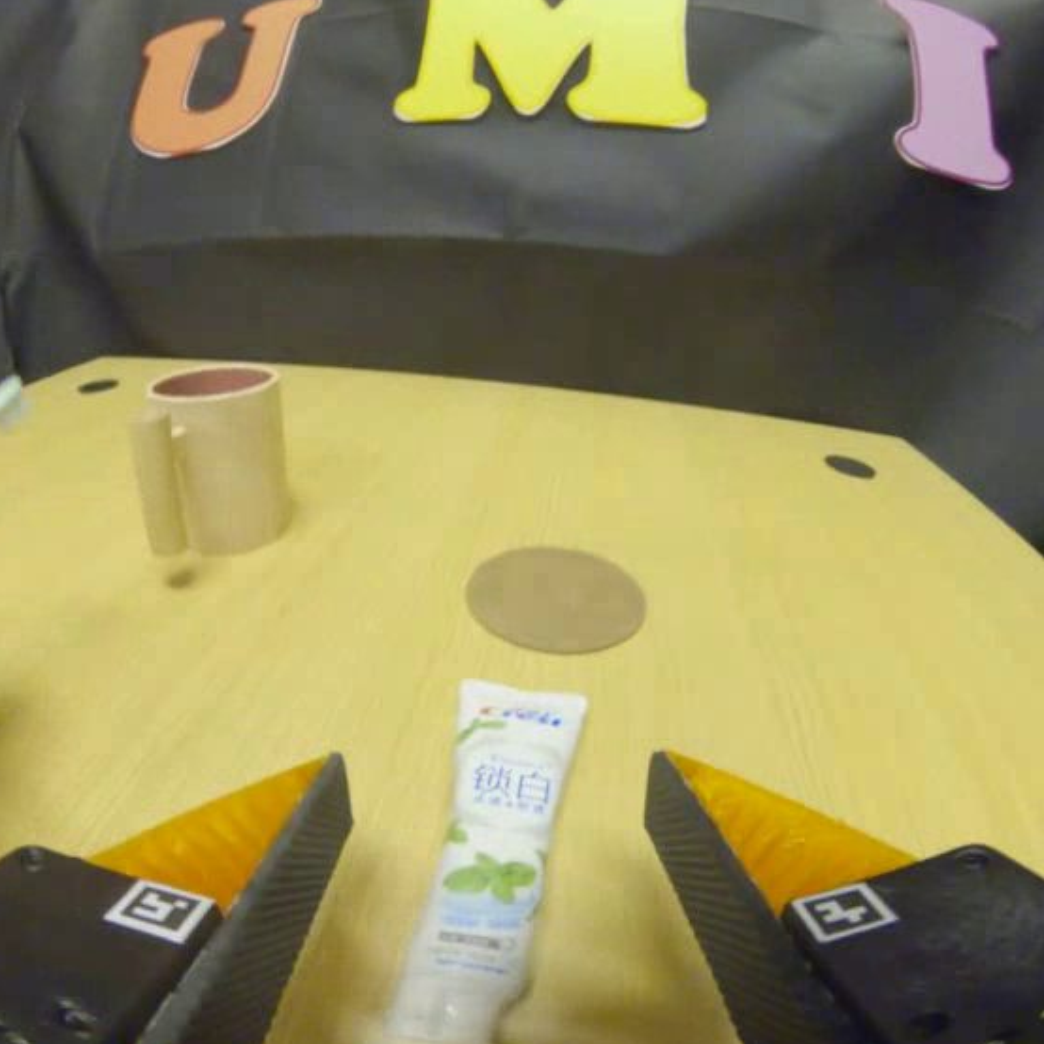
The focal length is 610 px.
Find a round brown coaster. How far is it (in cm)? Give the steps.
Location: (556, 598)
Edges: (466, 588), (645, 613)
Apparent size = sqrt((645 - 466)^2 + (613 - 588)^2) = 181 px
Actual size ≈ 8.8 cm
Distance = focal length * actual size / apparent size = 610 * 8.8 / 181 = 29.7 cm
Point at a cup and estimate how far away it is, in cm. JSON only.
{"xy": [221, 456], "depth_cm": 26.6}
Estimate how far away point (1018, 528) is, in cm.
53.2
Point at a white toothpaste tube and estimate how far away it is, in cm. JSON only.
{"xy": [489, 869], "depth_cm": 12.9}
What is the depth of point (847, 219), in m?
0.475
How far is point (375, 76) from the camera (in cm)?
52.8
